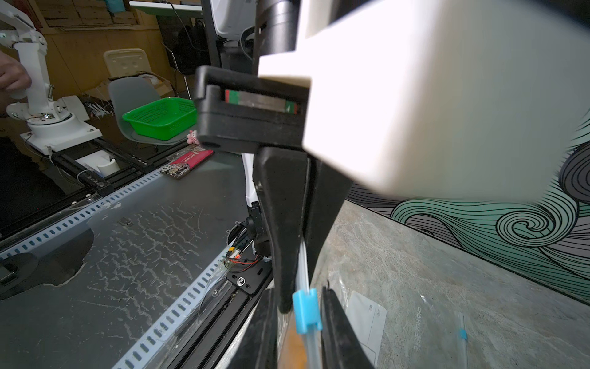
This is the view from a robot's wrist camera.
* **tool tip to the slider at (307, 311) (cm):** 0.7
